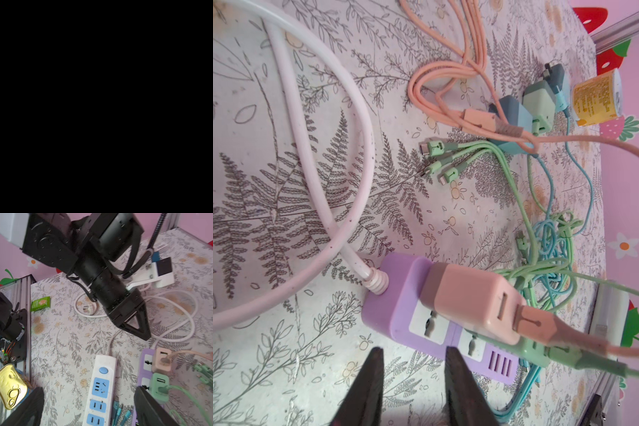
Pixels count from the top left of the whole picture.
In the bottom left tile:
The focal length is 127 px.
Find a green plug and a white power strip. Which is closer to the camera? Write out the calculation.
Green plug: at (159, 386), depth ≈ 21.4 cm
White power strip: at (101, 388), depth ≈ 27.6 cm
Comparison: 21.4 < 27.6
Answer: green plug
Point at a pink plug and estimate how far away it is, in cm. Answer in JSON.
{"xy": [161, 361], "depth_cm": 23.4}
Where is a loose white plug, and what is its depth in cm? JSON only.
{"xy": [87, 309], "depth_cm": 42.3}
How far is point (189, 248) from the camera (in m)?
0.491
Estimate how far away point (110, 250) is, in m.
0.196
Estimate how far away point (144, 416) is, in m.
0.084
